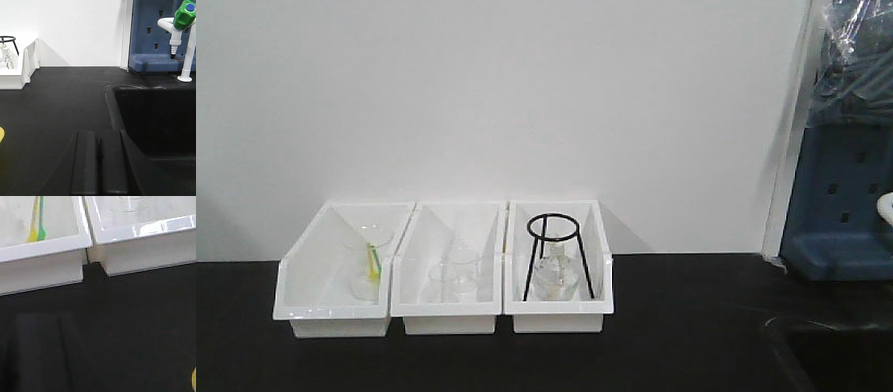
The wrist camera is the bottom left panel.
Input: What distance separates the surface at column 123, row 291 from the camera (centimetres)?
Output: 57.6
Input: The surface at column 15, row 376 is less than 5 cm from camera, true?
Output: Nope.
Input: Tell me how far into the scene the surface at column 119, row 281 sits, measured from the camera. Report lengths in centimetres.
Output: 59.7
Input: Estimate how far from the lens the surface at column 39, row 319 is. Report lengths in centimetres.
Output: 10.9
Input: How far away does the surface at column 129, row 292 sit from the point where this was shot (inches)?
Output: 22.5
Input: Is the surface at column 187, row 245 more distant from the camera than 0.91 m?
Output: Nope.
